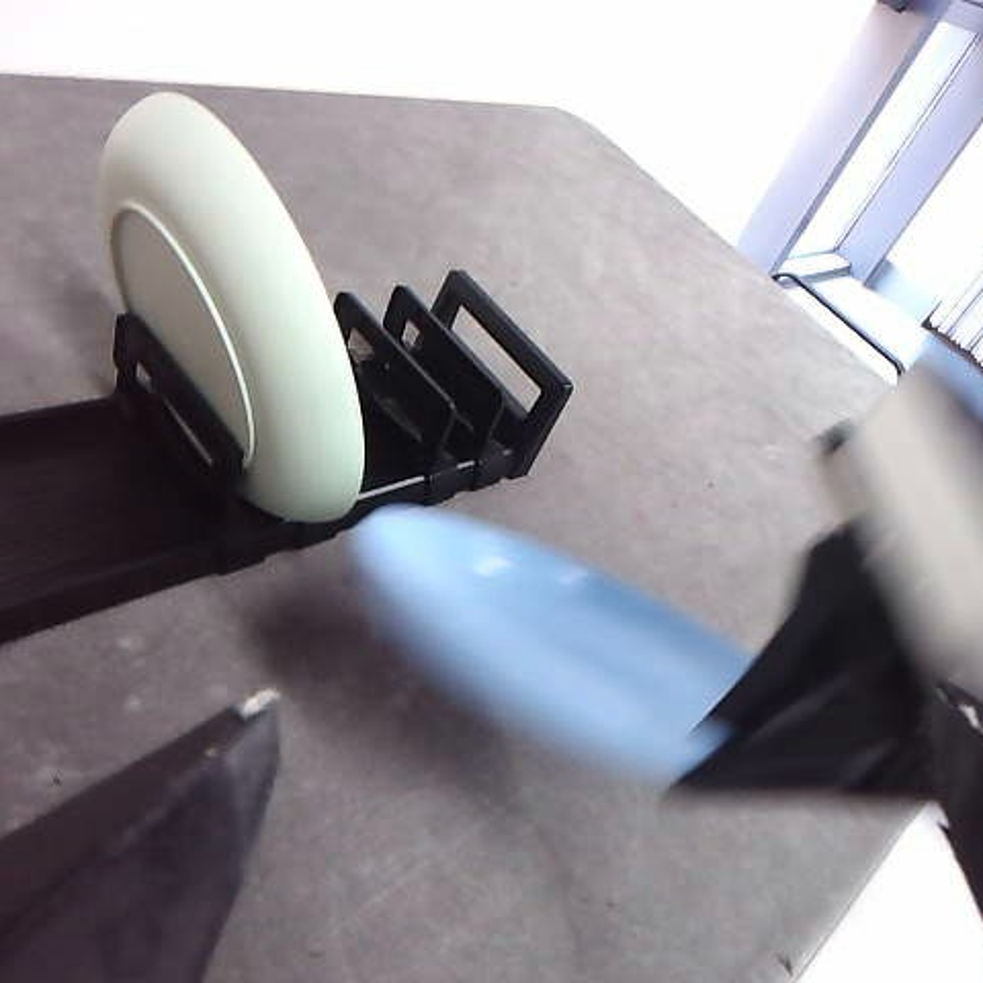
Lateral offset, tool tip to the rack seen at (56, 513)?
a) 259mm right
b) 259mm left
=> b
Report the distance the rack seen at (56, 513) lies ahead of the fingertips along the gripper's heading.
a) 304mm
b) 165mm
c) 1040mm
d) 562mm
=> a
